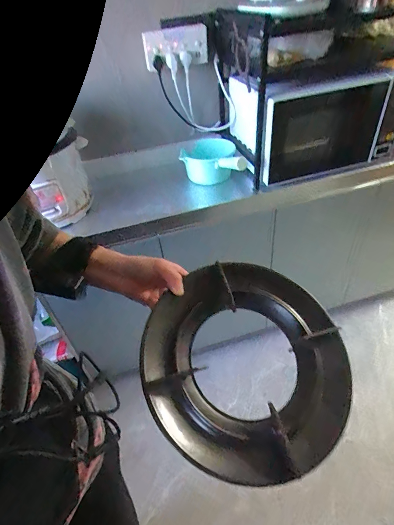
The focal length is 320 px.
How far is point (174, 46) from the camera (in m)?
0.909
